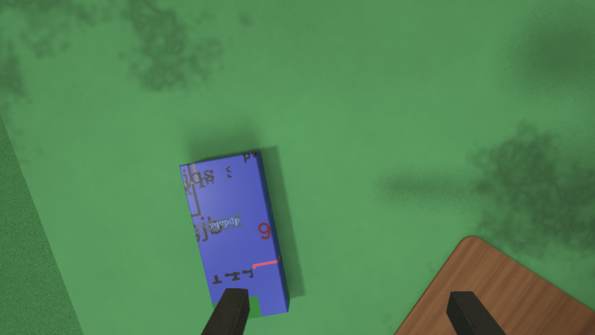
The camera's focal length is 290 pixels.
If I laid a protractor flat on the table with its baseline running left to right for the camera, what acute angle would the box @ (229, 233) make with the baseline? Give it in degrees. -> 80
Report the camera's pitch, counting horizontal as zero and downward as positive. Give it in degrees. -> 84
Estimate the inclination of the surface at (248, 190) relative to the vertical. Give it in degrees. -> 90
